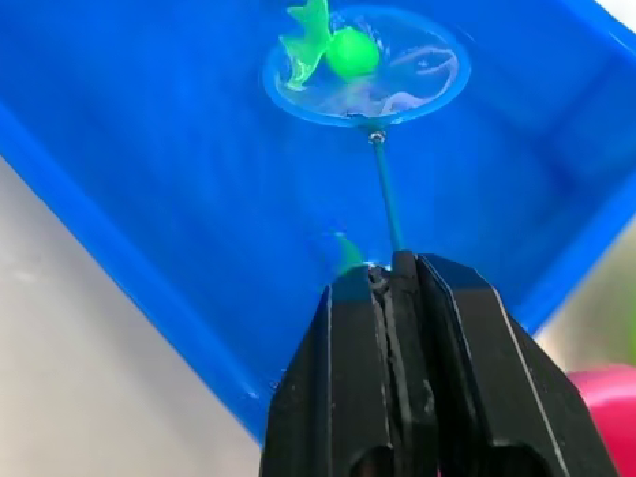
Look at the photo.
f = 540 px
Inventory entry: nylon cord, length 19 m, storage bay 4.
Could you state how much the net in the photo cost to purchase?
The purchase price of the net cannot be determined from the photo.
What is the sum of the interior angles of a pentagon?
The interior angles of a pentagon sum to 540 degrees.
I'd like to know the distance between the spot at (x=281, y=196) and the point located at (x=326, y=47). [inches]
2.6
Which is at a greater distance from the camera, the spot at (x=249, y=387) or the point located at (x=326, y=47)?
point located at (x=326, y=47)
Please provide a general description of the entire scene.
A black gripper extends over a blue container resting on a pale surface. A round blue net with a thin handle is in the container, holding a bright green ball and a green, fin-shaped item. Part of a bright pink object is visible at the right edge of the photo.
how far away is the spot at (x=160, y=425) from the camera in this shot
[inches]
7.9
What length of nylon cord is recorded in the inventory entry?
The recorded length of nylon cord is 19 m.
